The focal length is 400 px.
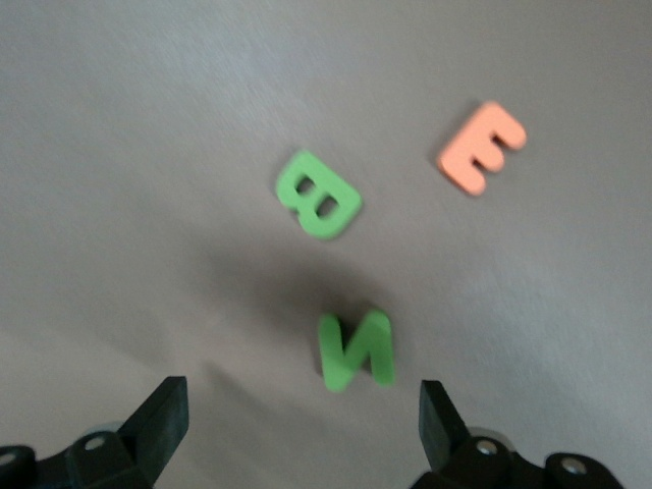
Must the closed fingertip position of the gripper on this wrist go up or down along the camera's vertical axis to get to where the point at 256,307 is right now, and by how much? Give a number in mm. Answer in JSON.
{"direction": "up", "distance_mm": 37}

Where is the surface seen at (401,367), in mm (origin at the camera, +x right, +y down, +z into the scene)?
(32, 52, 175)

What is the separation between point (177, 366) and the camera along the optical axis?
173 millimetres

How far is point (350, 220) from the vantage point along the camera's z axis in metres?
0.165

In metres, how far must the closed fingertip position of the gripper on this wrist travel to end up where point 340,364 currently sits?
0.021

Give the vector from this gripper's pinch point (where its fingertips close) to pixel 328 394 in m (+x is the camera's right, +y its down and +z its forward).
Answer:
(0.010, 0.003, 0.012)

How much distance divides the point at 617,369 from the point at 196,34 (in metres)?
0.230

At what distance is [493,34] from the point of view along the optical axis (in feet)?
0.508

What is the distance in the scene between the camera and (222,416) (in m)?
0.177

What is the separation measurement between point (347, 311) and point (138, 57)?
13.3 cm

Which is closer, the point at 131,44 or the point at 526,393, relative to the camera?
the point at 131,44

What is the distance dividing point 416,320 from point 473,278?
0.030 m

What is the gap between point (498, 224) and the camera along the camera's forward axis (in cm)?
16.6

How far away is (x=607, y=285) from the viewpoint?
0.171m

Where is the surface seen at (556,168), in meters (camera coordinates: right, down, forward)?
(0.095, -0.033, 0.163)

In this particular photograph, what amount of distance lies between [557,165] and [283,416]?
0.525 feet

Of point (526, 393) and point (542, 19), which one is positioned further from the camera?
point (526, 393)

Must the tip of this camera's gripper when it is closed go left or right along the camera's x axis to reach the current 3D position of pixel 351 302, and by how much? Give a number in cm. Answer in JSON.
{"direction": "right", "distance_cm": 2.0}

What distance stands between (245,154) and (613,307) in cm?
17.2

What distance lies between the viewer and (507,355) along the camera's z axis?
175 mm

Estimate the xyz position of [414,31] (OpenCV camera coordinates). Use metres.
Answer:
(0.033, -0.086, 0.154)

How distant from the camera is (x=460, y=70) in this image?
0.157 metres

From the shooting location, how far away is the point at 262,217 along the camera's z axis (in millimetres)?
164

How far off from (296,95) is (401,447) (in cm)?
16.1
